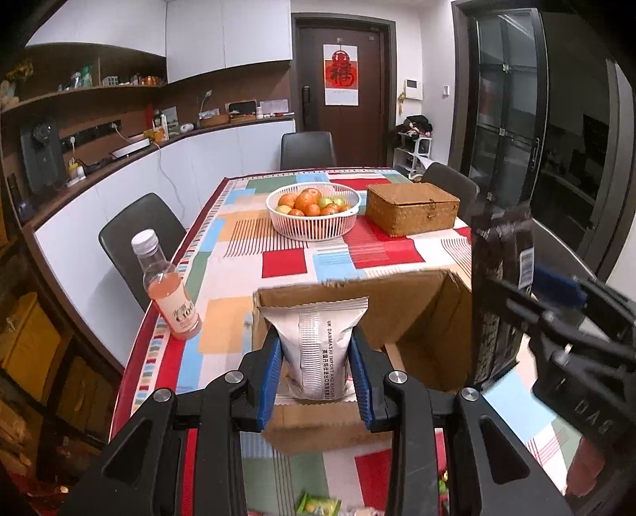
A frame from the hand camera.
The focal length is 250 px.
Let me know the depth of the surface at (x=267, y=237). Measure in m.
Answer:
0.626m
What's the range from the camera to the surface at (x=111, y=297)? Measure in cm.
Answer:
77.1cm
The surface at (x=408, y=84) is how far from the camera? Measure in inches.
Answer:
66.9in
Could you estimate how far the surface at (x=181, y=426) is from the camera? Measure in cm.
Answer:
6.1cm
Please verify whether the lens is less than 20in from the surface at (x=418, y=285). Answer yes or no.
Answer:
Yes
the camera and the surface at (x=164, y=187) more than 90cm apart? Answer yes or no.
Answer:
Yes
